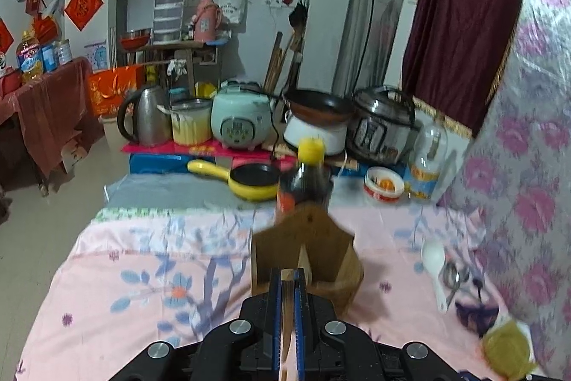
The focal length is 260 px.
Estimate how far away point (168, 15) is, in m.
1.393
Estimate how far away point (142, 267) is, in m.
0.440
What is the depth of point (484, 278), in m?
0.501
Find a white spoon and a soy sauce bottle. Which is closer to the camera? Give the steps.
White spoon: pixel (432, 249), depth ≈ 54.1 cm
Soy sauce bottle: pixel (308, 182), depth ≈ 33.5 cm
Compare the depths: 33.5 < 54.1
Answer: soy sauce bottle
